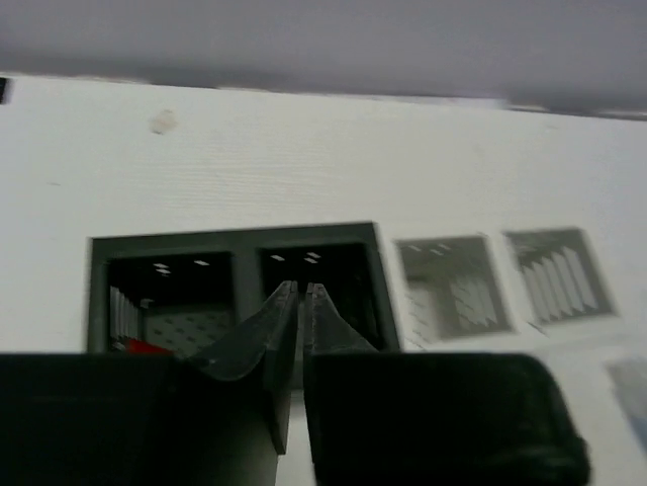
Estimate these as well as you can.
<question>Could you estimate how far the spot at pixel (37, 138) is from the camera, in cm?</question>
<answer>39.3 centimeters</answer>
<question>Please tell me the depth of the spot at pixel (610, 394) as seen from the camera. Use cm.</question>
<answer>41.6 centimeters</answer>
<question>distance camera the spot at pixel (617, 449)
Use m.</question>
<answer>0.395 meters</answer>
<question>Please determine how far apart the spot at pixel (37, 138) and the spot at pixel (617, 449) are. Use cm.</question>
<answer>65.9 centimeters</answer>
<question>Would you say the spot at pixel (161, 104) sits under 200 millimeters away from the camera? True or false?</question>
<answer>false</answer>
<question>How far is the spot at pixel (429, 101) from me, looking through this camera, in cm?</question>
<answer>52.5 centimeters</answer>
